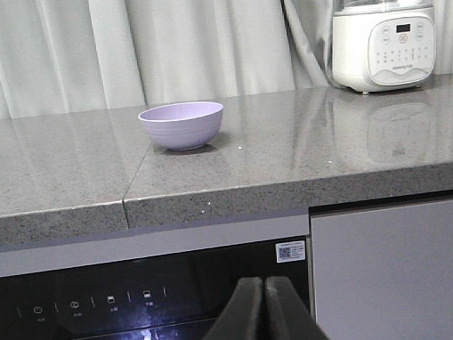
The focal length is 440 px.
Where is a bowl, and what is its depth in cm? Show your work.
Position in the image: (181, 126)
Edge pixels: (146, 131), (221, 121)
Span in pixels = √((221 - 146)² + (131 - 121)²) = 76 px
Actual span ≈ 11.5 cm
Depth = focal length · actual span / span in pixels = 440 · 11.5 / 76 = 66.6 cm
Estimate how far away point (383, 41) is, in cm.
91.0
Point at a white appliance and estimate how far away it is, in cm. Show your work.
Position in the image: (383, 37)
Edge pixels: (333, 46), (434, 46)
Span in pixels = 434 - 333 = 101 px
Actual span ≈ 22.0 cm
Depth = focal length · actual span / span in pixels = 440 · 22.0 / 101 = 95.8 cm
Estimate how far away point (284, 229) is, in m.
0.588
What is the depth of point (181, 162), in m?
0.647
